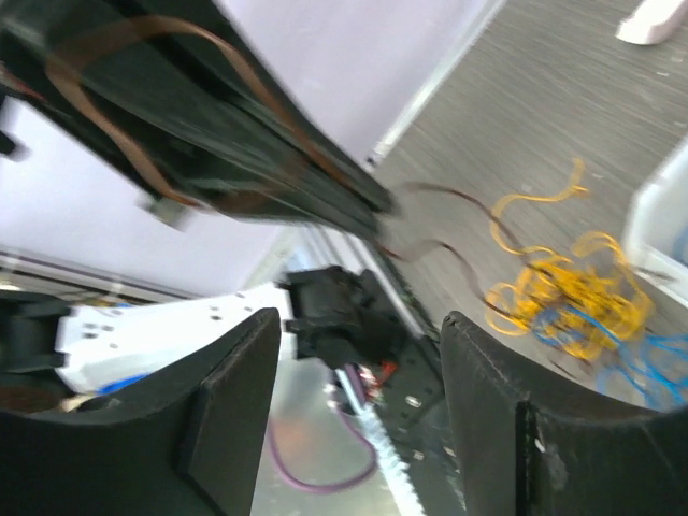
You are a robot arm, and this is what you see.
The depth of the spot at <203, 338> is 41 cm.
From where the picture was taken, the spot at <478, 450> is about 10 cm away.
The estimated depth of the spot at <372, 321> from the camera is 50 cm.
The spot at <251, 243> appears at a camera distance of 78 cm.
